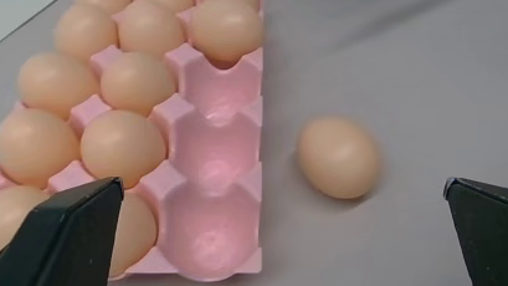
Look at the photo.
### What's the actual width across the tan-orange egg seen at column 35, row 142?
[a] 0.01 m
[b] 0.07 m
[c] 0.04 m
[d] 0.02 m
[c] 0.04 m

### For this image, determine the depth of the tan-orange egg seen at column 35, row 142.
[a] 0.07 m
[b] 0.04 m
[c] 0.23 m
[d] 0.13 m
[c] 0.23 m

